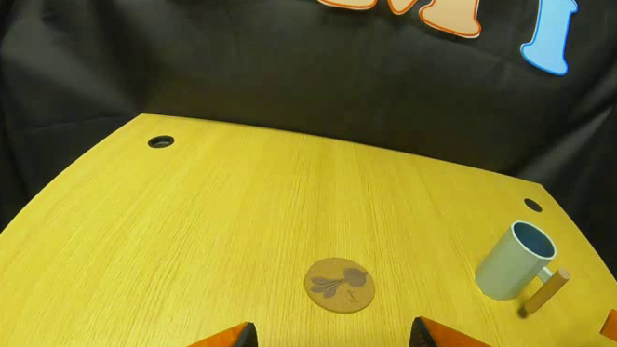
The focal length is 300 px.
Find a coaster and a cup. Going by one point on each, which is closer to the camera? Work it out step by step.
Coaster: at (339, 284), depth ~ 33.3 cm
Cup: at (520, 256), depth ~ 29.4 cm
Compare the depths: 29.4 < 33.3
Closer to the camera: cup
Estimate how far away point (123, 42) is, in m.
0.428
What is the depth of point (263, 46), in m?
0.489
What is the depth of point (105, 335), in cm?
20.5
